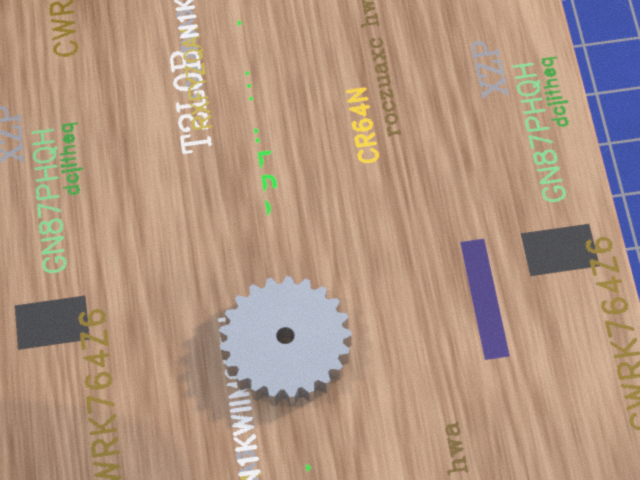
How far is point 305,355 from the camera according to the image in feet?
2.27

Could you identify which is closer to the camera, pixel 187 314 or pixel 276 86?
pixel 187 314

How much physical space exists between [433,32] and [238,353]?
179mm

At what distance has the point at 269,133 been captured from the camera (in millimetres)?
750

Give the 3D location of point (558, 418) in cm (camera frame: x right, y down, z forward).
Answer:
(9.4, 7.1, 68.8)

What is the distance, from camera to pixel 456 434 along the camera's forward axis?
2.248 feet

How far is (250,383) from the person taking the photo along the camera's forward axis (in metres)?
0.69

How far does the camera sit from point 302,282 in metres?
0.70

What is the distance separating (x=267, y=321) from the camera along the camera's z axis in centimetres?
69.8

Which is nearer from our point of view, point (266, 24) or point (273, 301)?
point (273, 301)

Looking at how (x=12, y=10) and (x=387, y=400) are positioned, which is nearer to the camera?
(x=387, y=400)

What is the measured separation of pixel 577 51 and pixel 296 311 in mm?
1147

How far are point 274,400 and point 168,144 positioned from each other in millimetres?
130

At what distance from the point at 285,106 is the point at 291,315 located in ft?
0.34

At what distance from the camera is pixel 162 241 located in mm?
727

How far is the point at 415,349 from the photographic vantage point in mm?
702

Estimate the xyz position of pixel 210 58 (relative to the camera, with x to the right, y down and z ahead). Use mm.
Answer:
(-48, -80, 768)

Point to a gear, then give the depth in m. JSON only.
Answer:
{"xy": [291, 360], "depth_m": 0.690}
